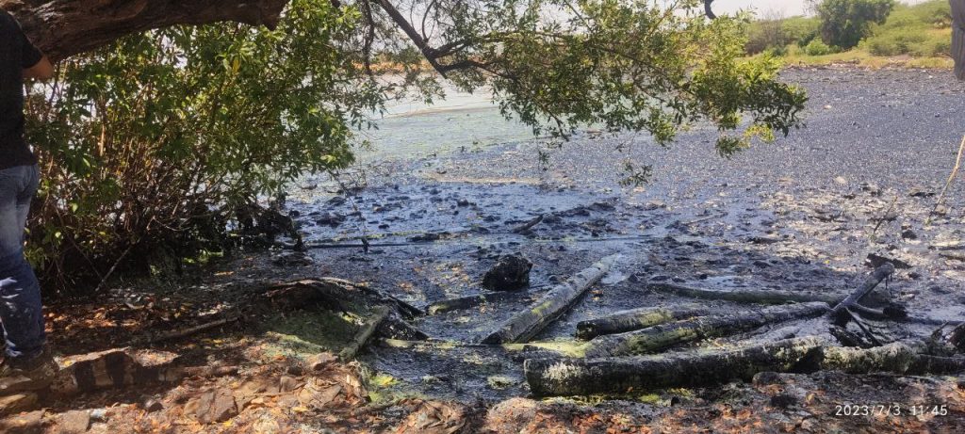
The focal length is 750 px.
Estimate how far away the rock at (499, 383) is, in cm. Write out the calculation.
Edge pixels: (486, 382), (516, 382)
Actual span ~ 23.2 cm
Span in pixels = 516 - 486 = 30 px
Depth = focal length * actual span / span in pixels = 750 * 23.2 / 30 = 580.0 cm
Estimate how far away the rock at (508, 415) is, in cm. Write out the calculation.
Edge pixels: (485, 415), (536, 415)
Actual span ~ 32.6 cm
Span in pixels = 536 - 485 = 51 px
Depth = focal length * actual span / span in pixels = 750 * 32.6 / 51 = 479.4 cm
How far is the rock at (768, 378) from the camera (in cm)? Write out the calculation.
Edge pixels: (751, 381), (780, 377)
Actual span ~ 21.2 cm
Span in pixels = sqrt((780 - 751)**2 + (381 - 377)**2) = 29 px
Depth = focal length * actual span / span in pixels = 750 * 21.2 / 29 = 548.3 cm
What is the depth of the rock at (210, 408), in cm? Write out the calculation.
Edge pixels: (184, 414), (235, 398)
Actual span ~ 33.4 cm
Span in pixels = sqrt((235 - 184)**2 + (414 - 398)**2) = 53 px
Depth = focal length * actual span / span in pixels = 750 * 33.4 / 53 = 472.6 cm
